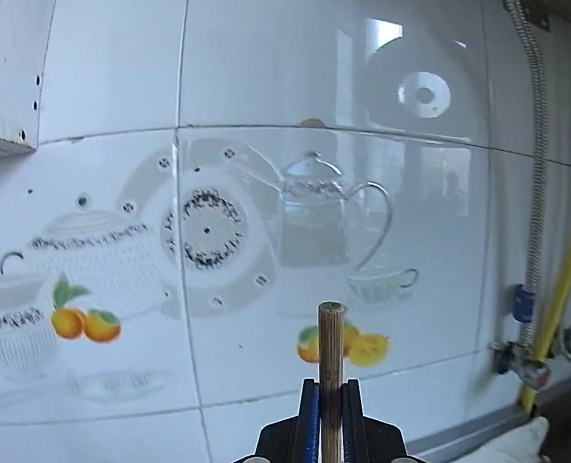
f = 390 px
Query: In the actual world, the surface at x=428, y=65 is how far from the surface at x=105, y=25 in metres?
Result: 0.311 m
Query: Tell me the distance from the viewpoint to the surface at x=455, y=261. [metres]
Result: 0.392 m
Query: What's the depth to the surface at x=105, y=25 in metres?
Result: 0.273 m
